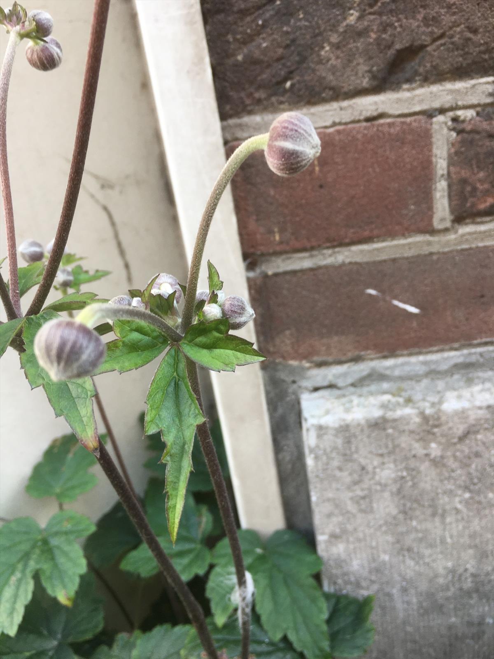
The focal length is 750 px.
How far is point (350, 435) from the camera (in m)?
0.309
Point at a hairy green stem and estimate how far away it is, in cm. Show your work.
Pixel: (209, 214)
Edges: (182, 329), (251, 137)
Size in the image = √((251 − 182)² + (329 − 137)²) = 204 px
Physical size ≈ 5.1 cm
Distance = focal length × physical size ÷ size in the image = 750 × 5.1 ÷ 204 = 18.7 cm
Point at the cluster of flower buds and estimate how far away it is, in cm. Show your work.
Pixel: (226, 309)
Edges: (196, 299), (253, 318)
Size in the image = √((253 − 196)² + (318 − 299)²) = 60 px
Physical size ≈ 1.7 cm
Distance = focal length × physical size ÷ size in the image = 750 × 1.7 ÷ 60 = 21.2 cm
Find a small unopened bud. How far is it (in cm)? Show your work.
Pixel: (68, 349)
Edges: (34, 341), (104, 358)
Size in the image = √((104 − 34)² + (358 − 341)²) = 72 px
Physical size ≈ 1.7 cm
Distance = focal length × physical size ÷ size in the image = 750 × 1.7 ÷ 72 = 17.7 cm
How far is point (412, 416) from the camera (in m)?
0.304
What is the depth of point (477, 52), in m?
0.255
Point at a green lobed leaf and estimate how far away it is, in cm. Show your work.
Pixel: (173, 429)
Edges: (171, 349), (174, 540)
Size in the image = √((174 − 171)² + (540 − 349)²) = 191 px
Physical size ≈ 5.1 cm
Distance = focal length × physical size ÷ size in the image = 750 × 5.1 ÷ 191 = 20.0 cm
